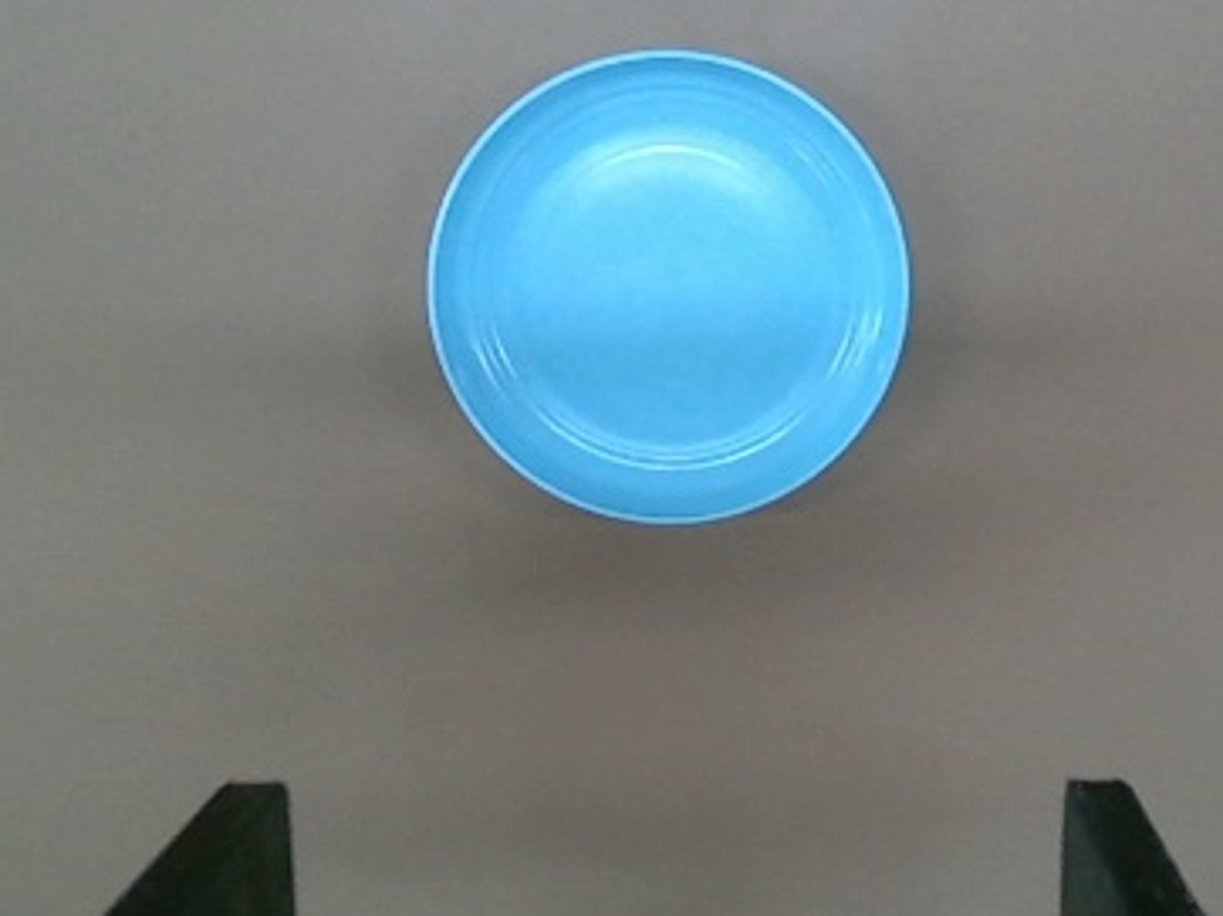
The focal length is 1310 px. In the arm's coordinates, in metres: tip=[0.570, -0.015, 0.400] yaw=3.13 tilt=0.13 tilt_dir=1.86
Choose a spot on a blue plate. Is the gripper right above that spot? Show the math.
Blue plate: pixel (667, 248)
Where the gripper would land: (703, 266)
Offset right in the picture ~ -0.015 m
Offset up in the picture ~ 0.009 m
Picture right, in the arm's axes = (cos(yaw), sin(yaw)) = (cos(3.13), sin(3.13)) = (-1.000, 0.012)
Picture up, in the arm's axes = (-sin(yaw), cos(yaw)) = (-0.012, -1.000)
Move = offset right * picture right + offset up * picture up = -0.015 * (-1.000, 0.012) + 0.009 * (-0.012, -1.000) = (0.015, -0.009) m
Goal = tip + move = (0.570, -0.015) + (0.015, -0.009) = (0.585, -0.024) m
Distance to move = sqrt(0.015**2 + (-0.009)**2) = 0.017 m
Lined up (within 0.02 m)? 0.017 < 0.02, so yes
